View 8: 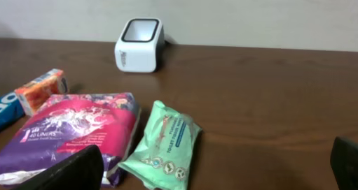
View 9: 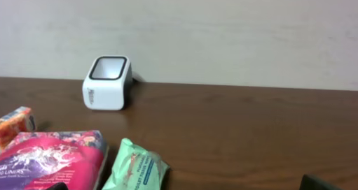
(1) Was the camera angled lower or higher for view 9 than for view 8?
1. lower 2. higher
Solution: 2. higher
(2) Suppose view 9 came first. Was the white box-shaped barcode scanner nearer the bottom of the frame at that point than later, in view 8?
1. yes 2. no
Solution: 1. yes
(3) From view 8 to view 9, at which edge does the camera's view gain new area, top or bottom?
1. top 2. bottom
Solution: 1. top
